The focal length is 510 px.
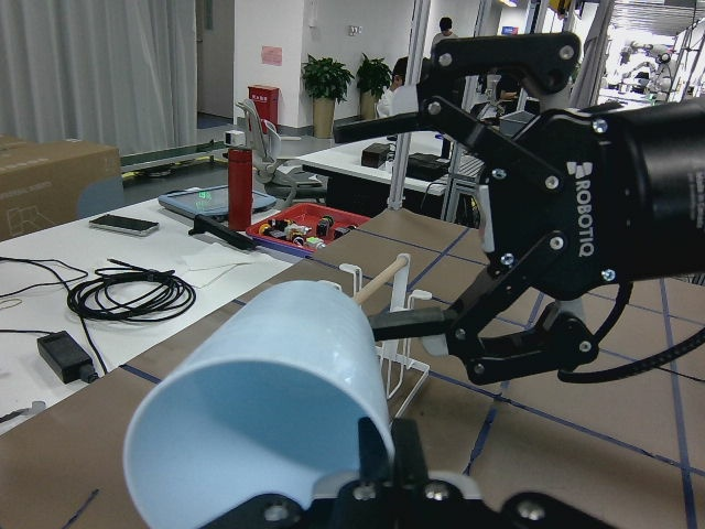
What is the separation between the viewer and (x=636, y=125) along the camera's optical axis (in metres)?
0.198

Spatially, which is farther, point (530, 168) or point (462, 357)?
point (462, 357)

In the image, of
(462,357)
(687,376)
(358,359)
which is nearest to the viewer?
(358,359)

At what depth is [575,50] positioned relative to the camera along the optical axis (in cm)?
20.7

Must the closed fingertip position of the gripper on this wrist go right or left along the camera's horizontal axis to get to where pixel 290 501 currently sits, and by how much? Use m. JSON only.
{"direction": "left", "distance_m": 0.026}

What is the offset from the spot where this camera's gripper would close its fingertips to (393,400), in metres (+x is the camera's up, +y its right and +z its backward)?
(-0.126, 0.041, -0.541)

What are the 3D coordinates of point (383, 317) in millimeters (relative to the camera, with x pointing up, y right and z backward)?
(-26, 14, -254)

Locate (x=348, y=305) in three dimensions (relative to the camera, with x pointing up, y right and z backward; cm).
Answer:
(-1.5, -0.3, -20.1)

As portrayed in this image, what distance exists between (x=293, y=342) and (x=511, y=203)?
0.122 m

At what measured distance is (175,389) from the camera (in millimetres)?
160

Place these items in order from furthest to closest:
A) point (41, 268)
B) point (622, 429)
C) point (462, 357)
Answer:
point (41, 268)
point (622, 429)
point (462, 357)

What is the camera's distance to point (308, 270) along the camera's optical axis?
1.048 m

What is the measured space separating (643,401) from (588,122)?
70.0 centimetres

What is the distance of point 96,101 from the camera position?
3.689 metres

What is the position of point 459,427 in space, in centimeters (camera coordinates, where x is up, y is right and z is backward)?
(-21.0, 13.7, -66.8)

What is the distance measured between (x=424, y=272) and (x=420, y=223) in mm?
325

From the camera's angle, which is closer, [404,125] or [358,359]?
[358,359]

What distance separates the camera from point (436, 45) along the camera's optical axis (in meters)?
0.212

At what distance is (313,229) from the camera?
1402mm

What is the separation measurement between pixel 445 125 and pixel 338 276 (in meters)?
0.831

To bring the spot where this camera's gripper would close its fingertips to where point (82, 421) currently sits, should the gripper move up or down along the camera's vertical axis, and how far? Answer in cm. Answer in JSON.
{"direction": "down", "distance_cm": 12.6}

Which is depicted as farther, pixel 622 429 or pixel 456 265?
pixel 456 265

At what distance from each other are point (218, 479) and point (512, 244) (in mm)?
149

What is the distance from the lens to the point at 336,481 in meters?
0.130

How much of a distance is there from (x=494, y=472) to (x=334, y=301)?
1.638 ft

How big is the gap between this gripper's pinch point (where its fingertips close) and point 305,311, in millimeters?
53

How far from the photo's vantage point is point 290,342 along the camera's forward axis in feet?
0.471
